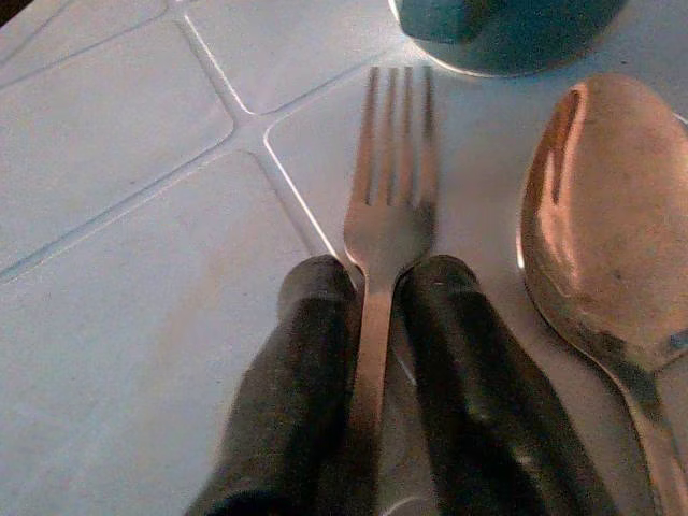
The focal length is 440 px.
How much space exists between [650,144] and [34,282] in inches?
6.30

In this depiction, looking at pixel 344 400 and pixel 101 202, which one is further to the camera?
pixel 101 202

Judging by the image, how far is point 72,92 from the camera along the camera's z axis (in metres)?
0.162

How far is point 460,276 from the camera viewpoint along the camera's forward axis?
8.9cm

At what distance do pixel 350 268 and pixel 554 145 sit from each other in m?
0.059

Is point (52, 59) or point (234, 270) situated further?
point (52, 59)

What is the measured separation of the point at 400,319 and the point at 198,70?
0.119m

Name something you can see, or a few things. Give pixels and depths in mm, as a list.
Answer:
- copper-tinted spoon (601, 235): 93 mm
- metal fork (389, 203): 111 mm

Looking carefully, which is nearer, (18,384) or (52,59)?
(18,384)

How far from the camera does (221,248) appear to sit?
0.114 meters

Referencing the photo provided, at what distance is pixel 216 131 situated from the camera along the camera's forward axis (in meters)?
0.137

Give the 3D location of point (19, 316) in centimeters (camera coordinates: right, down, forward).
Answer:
(-8.5, 1.7, 11.4)

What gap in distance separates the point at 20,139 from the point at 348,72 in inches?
4.60

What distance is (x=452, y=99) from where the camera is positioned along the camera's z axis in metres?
0.126

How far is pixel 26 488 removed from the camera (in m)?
0.092

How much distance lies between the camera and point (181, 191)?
126mm

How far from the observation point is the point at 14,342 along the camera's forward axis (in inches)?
4.35

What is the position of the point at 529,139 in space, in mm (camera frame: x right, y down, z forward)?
(49, -30, 114)
